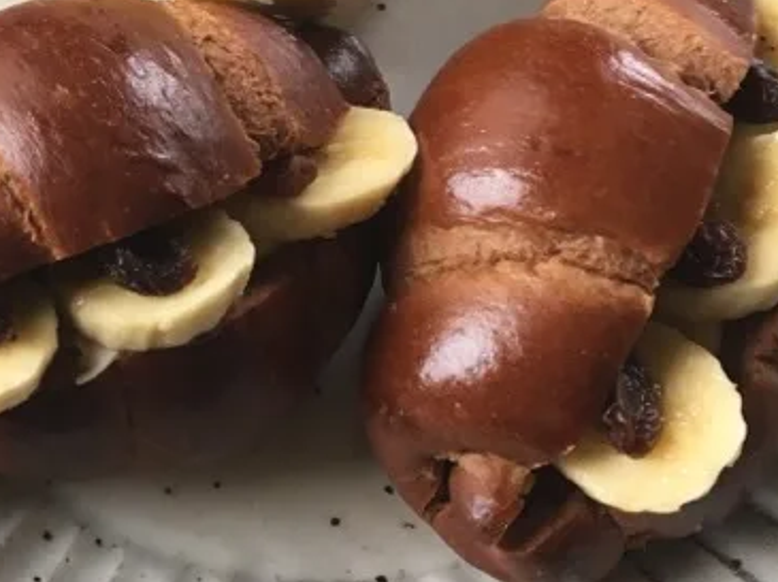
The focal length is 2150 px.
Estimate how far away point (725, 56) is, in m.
0.329
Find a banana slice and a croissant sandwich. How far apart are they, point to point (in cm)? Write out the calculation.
Banana slice: at (163, 312), depth ≈ 30.8 cm
Croissant sandwich: at (82, 244), depth ≈ 31.0 cm
Gap across the image ≈ 1.5 cm
Depth gap = 31.0 - 30.8 = 0.2 cm
Total distance = sqrt(gap across the image^2 + depth gap^2) = sqrt(1.5^2 + 0.2^2) = 1.5 cm
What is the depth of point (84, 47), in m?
0.324
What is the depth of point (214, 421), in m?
0.325
